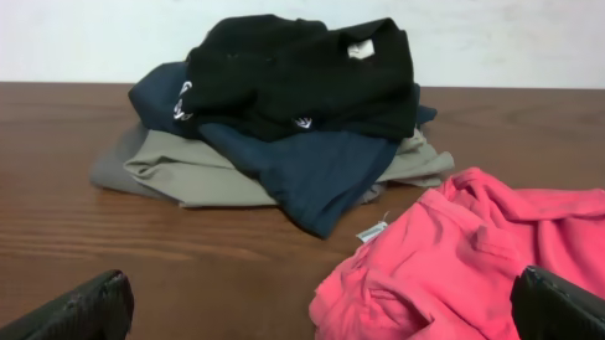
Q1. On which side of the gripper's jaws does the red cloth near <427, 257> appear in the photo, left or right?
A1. right

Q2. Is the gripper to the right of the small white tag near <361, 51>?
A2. no

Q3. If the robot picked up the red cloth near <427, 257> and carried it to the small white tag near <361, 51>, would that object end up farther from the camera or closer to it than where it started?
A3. farther

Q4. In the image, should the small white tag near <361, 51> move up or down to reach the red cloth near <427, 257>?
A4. down

